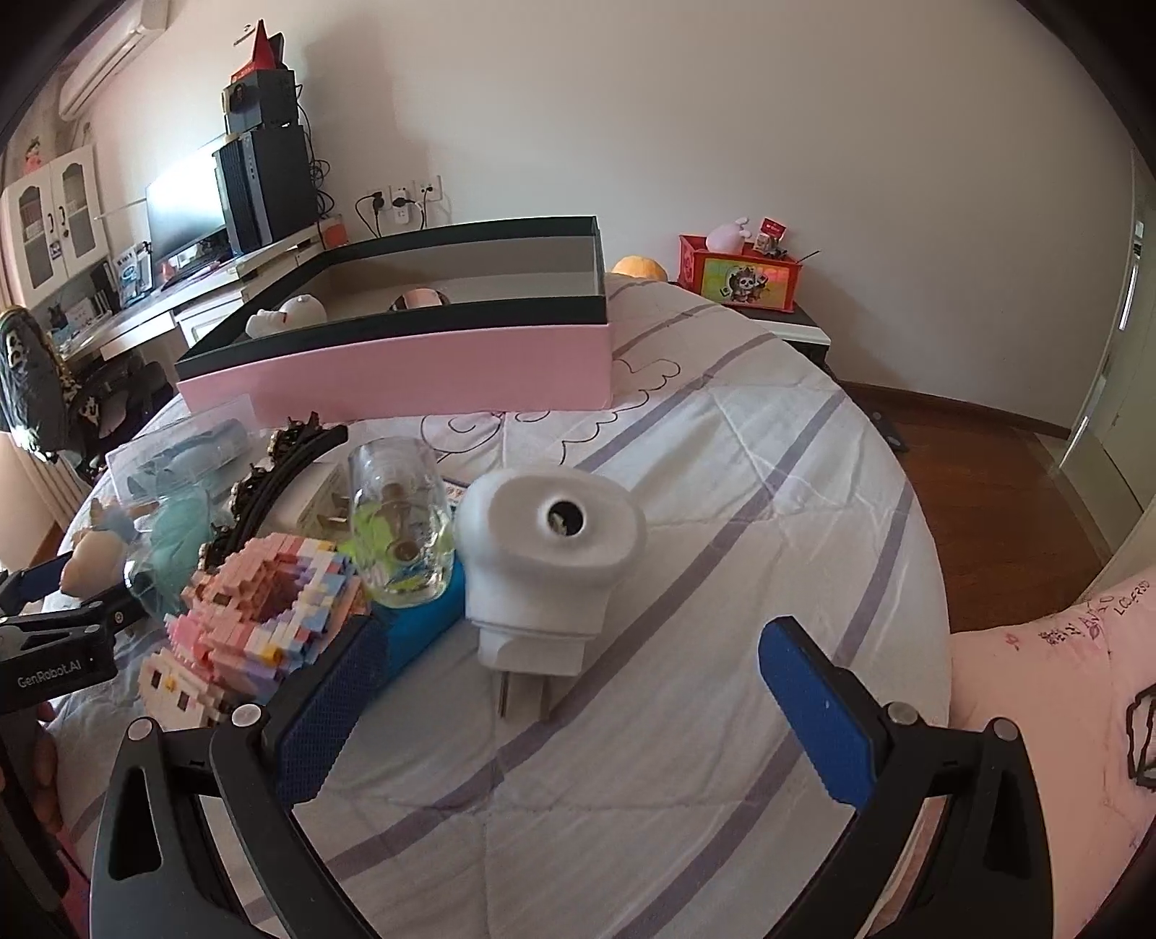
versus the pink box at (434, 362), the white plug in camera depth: closer
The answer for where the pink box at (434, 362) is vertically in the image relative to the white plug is up.
